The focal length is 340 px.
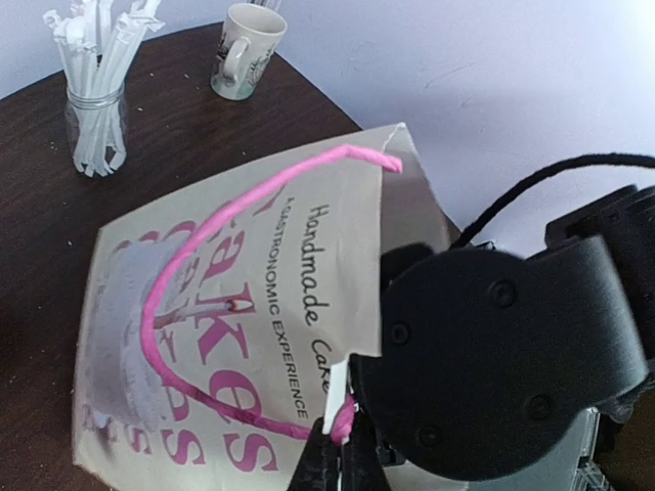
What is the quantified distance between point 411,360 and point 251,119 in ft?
1.669

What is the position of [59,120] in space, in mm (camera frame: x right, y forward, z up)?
(-379, 339, 185)

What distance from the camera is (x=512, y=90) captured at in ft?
1.585

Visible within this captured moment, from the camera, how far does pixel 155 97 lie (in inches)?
16.94

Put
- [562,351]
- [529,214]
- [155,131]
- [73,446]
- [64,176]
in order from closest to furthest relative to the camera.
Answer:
[562,351]
[73,446]
[64,176]
[155,131]
[529,214]

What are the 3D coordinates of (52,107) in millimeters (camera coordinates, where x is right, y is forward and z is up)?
(-401, 339, 208)

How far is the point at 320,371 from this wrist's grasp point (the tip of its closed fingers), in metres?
0.020

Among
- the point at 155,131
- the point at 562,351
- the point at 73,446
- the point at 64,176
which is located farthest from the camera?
the point at 155,131

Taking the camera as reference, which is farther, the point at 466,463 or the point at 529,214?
the point at 529,214

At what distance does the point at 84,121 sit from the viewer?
0.874 feet

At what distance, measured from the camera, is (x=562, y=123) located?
0.466 m

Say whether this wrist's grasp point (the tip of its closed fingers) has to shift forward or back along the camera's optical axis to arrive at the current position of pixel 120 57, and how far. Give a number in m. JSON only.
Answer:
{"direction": "forward", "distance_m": 0.134}

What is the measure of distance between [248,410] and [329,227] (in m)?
0.073

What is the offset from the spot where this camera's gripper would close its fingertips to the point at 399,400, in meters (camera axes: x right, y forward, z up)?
(0.014, -0.014, 0.016)

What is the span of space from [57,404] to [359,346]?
13.19 inches

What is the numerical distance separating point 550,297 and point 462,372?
26 mm

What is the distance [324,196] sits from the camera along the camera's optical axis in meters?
0.106

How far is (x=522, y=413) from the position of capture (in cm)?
6.3

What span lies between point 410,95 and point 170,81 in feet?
1.396

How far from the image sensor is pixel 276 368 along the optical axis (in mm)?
108

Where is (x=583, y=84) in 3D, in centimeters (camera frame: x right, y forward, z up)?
(39.5, 40.7, 27.4)

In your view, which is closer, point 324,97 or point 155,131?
point 155,131

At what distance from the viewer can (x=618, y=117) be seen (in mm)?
402

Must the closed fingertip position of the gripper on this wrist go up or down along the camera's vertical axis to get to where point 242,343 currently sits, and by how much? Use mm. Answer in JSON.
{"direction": "up", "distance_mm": 21}

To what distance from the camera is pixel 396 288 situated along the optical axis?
84 mm

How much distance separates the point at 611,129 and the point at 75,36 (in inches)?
27.48

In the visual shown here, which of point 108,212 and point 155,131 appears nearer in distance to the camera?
point 108,212
